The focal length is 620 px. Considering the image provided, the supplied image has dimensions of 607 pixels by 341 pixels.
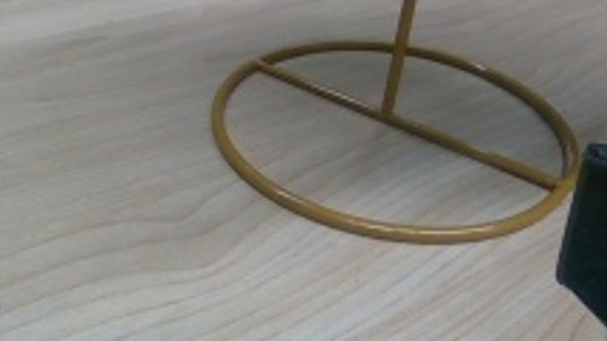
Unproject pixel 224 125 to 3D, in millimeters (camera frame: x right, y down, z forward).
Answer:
(-36, -20, 270)

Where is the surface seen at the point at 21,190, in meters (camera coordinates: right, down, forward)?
(-0.110, 0.008, 0.226)

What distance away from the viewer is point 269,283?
203 millimetres

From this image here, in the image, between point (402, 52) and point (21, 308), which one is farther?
point (402, 52)

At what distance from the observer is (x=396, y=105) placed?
0.303 m

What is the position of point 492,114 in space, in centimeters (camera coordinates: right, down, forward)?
(8.8, -2.7, 30.4)

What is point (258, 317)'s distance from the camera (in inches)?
7.54

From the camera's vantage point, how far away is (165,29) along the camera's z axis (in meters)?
0.353

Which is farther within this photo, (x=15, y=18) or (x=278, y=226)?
(x=15, y=18)

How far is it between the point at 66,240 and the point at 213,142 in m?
0.081

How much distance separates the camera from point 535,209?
243mm

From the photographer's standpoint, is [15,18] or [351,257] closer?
[351,257]

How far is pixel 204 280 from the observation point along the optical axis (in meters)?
0.201

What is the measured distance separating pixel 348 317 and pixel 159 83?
0.535ft

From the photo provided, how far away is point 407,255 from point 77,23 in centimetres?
24.5

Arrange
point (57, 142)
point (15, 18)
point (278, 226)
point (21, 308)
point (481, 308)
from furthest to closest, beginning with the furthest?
point (15, 18) → point (57, 142) → point (278, 226) → point (481, 308) → point (21, 308)

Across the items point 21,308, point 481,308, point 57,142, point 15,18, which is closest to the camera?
point 21,308

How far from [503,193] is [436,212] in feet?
0.107

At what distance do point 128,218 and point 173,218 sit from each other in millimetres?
17

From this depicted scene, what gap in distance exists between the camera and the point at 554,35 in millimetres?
388

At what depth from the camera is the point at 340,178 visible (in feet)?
0.823

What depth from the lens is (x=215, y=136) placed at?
0.264 metres
